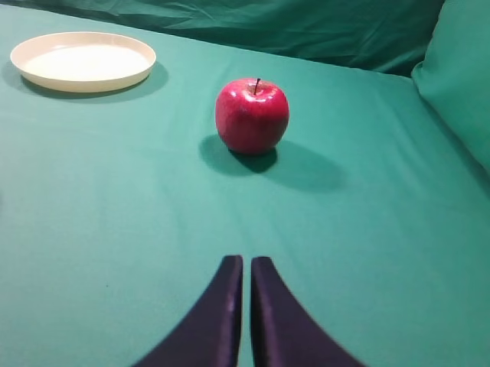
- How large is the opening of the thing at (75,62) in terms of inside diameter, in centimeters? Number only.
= 18.0
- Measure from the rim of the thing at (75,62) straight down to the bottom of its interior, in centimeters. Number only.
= 1.9
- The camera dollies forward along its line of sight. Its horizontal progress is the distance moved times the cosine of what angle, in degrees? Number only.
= 38
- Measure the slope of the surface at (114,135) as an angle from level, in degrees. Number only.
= 0
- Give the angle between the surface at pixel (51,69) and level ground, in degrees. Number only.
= 2
